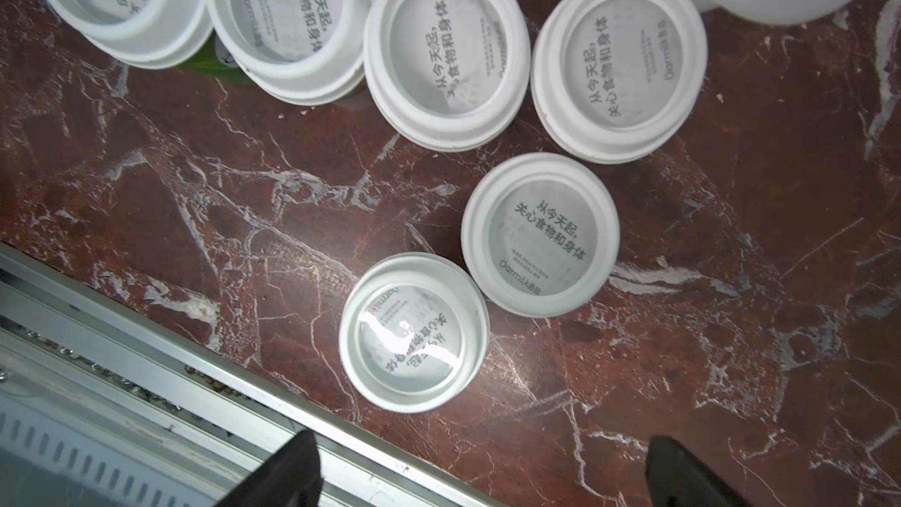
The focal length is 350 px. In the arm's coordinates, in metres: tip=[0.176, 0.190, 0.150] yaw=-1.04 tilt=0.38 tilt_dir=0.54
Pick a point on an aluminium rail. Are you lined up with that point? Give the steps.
Aluminium rail: pixel (159, 382)
Where the gripper would land: (484, 358)
Offset right in the image: about -0.233 m
Offset up in the image: about -0.046 m
Image right, in the arm's axes = (cos(yaw), sin(yaw)) = (cos(-1.04), sin(-1.04)) = (0.506, -0.862)
Image up, in the arm's axes = (-sin(yaw), cos(yaw)) = (0.862, 0.506)
Move = offset right * image right + offset up * image up = -0.233 * (0.506, -0.862) + (-0.046) * (0.862, 0.506) = (-0.158, 0.178) m
Target = tip + move = (0.176, 0.190) + (-0.158, 0.178) = (0.018, 0.368) m
Length of the move = sqrt((-0.158)^2 + 0.178^2) = 0.238 m
Lined up (within 0.02 m)? 0.238 >= 0.02, so no
